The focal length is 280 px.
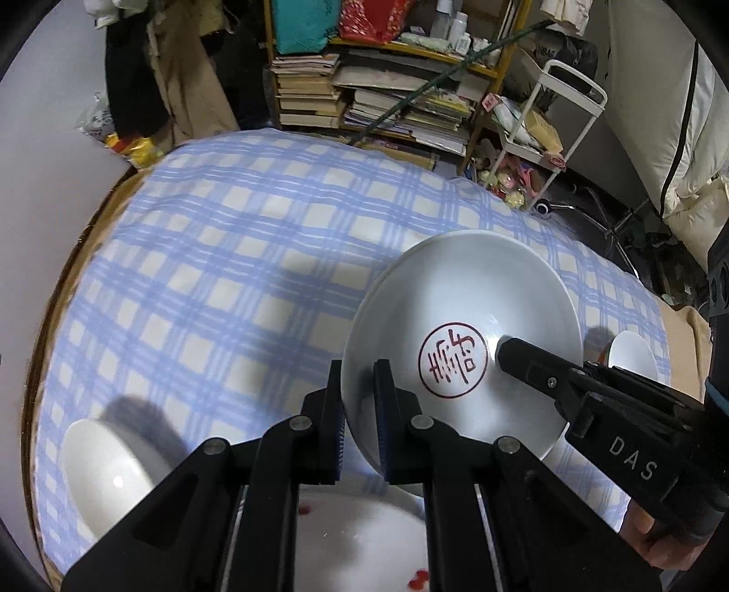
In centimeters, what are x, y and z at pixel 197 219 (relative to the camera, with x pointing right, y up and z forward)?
(-17.7, 8.4, 26.1)

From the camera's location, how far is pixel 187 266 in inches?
9.38

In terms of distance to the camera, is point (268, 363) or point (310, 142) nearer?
point (268, 363)

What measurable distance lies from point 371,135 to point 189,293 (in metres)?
0.881

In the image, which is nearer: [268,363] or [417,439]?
[417,439]

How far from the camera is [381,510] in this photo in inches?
6.14

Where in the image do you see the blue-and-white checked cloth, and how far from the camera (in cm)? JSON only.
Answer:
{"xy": [228, 273], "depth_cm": 24.0}

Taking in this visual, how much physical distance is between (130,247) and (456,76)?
3.021 feet

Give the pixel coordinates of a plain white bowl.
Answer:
(110,469)

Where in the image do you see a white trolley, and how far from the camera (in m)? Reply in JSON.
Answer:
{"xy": [535, 155], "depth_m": 0.584}

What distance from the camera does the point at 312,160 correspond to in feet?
1.006

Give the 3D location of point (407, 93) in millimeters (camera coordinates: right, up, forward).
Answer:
(140, 618, 682)

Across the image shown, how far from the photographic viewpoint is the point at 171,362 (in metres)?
0.199

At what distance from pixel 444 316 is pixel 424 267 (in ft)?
0.105

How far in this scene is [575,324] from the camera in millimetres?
114

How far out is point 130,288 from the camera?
0.221 metres

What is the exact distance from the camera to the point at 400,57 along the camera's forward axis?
59.0 cm

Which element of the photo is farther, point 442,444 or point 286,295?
point 286,295

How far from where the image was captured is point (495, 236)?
0.117 metres

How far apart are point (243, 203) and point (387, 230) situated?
15.7 centimetres
